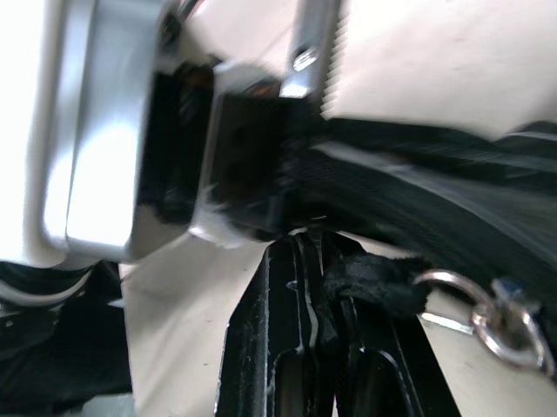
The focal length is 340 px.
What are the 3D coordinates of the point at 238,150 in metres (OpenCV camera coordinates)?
(-0.009, -0.014, 0.082)

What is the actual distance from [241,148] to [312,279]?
0.115 ft

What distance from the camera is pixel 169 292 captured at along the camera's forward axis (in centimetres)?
25.7

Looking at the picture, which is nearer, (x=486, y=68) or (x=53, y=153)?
(x=53, y=153)

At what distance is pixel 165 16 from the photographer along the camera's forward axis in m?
0.06

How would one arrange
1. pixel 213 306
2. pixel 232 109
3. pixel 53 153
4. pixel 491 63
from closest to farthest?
pixel 53 153, pixel 232 109, pixel 491 63, pixel 213 306

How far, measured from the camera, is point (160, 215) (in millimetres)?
68

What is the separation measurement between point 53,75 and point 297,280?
5.5cm

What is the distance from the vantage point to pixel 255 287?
0.230 ft

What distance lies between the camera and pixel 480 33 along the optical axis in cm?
16.9

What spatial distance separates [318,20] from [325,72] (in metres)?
0.01

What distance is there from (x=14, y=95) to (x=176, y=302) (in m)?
0.21

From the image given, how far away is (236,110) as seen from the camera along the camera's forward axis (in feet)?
0.26

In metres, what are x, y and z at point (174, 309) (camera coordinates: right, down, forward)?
(-0.072, 0.073, 0.245)

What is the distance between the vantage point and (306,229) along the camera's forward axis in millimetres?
86

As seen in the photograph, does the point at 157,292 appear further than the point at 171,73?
Yes

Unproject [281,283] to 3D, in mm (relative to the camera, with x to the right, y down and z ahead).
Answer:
(1, 15, 68)

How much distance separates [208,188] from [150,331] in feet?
0.70

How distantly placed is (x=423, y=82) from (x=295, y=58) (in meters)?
0.12

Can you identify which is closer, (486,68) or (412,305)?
(412,305)

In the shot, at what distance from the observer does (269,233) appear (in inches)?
3.64

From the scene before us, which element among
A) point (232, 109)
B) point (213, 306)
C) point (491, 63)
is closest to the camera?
point (232, 109)

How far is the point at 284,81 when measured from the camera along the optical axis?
0.09m
